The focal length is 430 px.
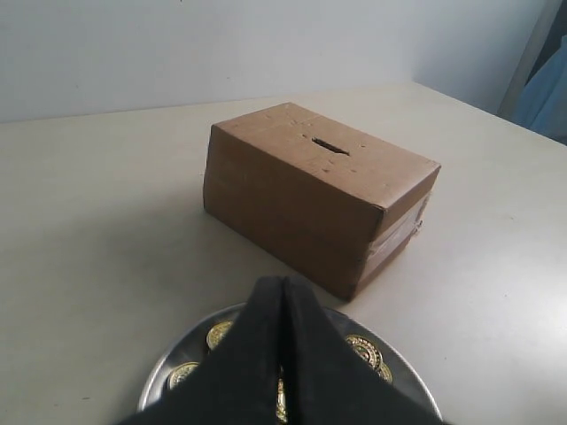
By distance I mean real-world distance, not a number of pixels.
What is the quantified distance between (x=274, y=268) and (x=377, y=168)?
0.138m

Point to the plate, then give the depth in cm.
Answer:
(167,367), 29.9 cm

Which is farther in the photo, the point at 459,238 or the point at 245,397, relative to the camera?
the point at 459,238

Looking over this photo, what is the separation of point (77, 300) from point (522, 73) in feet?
4.810

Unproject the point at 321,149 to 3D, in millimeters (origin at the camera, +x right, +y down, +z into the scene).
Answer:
(38, -43, 427)

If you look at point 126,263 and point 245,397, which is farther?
point 126,263

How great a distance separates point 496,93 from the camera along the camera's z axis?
4.645 ft

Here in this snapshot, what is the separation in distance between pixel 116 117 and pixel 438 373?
557mm

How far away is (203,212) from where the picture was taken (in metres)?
0.489

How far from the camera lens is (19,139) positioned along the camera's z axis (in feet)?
1.862

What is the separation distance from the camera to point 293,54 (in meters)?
0.837

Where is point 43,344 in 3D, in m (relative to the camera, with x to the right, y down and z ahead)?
(-0.172, 0.110, 0.319)

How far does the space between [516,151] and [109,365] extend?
0.747 metres

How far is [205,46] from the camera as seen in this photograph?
0.718 m

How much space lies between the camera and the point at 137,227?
1.476 ft

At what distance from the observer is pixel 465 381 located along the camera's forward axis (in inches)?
13.56

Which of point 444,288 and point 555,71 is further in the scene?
point 555,71

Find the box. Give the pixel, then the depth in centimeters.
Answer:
(292,208), 40.3 centimeters

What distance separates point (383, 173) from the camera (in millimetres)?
401
